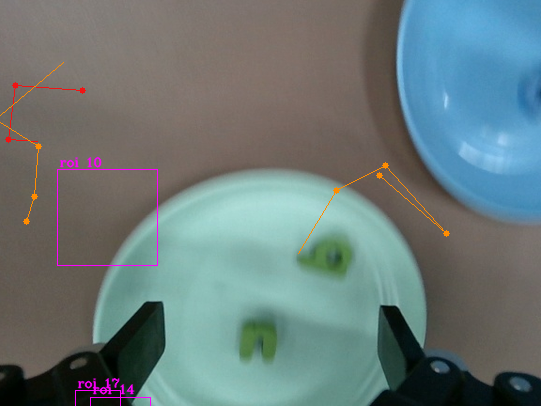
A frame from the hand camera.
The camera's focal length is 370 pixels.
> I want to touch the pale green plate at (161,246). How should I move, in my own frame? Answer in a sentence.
It's 0.068 meters left, 0.022 meters up and 0.049 meters forward.
